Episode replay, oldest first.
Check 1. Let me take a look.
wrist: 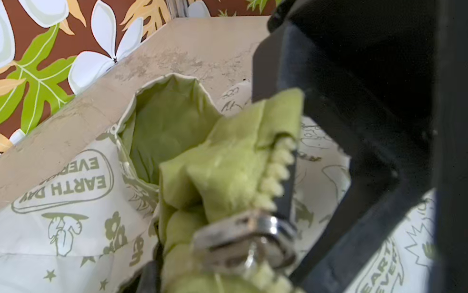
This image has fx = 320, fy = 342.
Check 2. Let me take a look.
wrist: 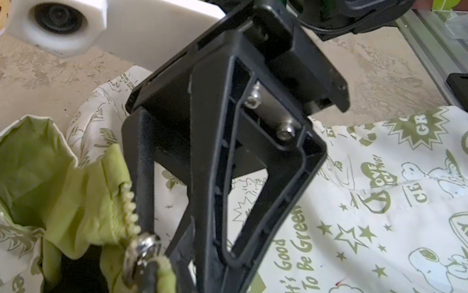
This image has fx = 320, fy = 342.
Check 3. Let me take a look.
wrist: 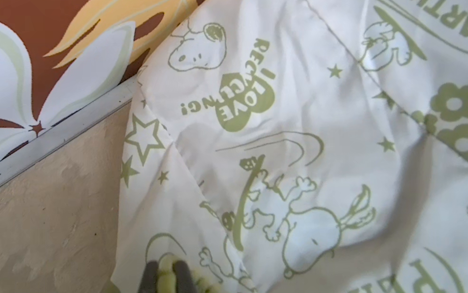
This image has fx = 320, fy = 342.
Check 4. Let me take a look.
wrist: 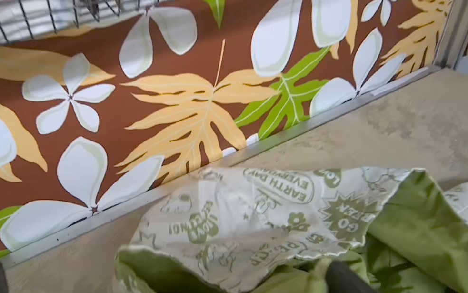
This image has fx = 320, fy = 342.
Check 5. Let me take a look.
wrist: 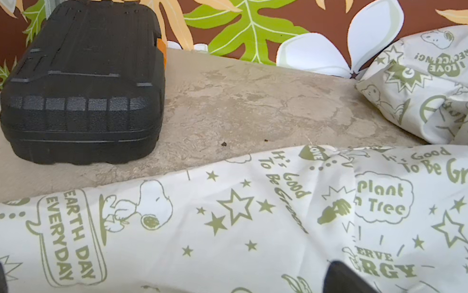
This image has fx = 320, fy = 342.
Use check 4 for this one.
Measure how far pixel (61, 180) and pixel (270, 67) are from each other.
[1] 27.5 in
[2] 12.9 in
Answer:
2
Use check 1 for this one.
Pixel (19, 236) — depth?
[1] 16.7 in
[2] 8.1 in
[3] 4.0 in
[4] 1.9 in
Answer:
2
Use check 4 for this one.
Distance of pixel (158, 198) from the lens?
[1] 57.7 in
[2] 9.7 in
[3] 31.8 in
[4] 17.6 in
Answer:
4
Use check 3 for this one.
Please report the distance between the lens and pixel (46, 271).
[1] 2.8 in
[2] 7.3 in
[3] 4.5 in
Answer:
2
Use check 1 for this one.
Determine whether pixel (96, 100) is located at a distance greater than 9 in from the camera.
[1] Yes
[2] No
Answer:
1
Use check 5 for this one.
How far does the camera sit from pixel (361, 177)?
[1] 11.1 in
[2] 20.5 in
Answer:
1
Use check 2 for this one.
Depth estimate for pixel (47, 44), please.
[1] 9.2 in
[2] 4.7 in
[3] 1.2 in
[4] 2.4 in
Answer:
2
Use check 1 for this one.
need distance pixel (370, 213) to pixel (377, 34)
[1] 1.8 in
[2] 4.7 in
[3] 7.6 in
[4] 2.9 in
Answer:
1
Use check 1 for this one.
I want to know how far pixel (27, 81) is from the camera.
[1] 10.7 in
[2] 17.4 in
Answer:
2
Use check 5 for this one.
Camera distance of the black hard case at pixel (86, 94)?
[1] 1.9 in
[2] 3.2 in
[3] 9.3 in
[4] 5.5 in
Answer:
3
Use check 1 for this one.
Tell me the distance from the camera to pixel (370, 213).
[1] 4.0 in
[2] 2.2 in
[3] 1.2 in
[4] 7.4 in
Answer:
1
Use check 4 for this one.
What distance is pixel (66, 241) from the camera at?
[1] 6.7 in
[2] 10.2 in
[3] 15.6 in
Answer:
3
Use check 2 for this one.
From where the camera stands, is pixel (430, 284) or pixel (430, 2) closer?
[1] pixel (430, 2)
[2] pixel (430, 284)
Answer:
2
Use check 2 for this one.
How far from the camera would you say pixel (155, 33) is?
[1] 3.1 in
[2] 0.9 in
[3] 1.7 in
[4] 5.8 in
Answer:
4
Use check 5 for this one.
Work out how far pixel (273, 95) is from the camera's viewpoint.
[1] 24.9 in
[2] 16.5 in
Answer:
2
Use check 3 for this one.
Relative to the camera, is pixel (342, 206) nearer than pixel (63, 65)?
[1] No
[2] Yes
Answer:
2
